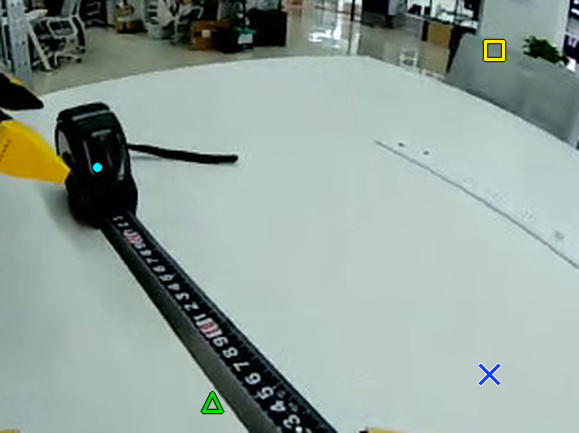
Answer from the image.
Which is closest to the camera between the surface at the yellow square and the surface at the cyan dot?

The surface at the cyan dot

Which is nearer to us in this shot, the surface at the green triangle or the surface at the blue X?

The surface at the green triangle

